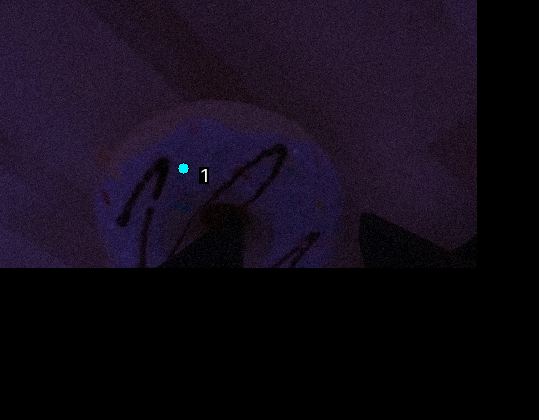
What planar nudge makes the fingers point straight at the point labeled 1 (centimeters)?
3.7 cm left, 2.3 cm up
